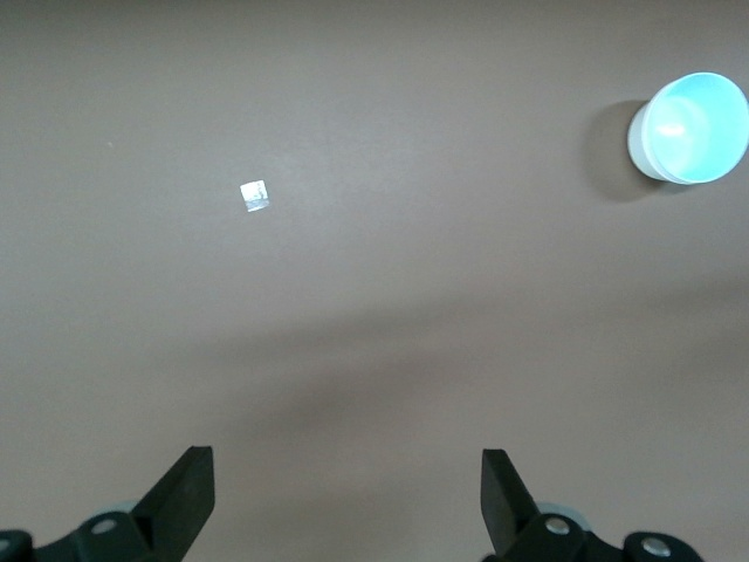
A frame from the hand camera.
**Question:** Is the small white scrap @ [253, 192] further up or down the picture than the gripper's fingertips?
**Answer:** The small white scrap @ [253, 192] is further up in the picture.

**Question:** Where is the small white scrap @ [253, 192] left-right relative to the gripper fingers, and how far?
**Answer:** Best guess: 130 millimeters to the left.

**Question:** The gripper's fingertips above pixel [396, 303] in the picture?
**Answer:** No.

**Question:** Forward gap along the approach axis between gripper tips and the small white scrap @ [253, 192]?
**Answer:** Around 357 millimeters forward.

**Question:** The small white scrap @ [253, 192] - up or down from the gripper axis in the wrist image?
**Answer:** Up, in the image.

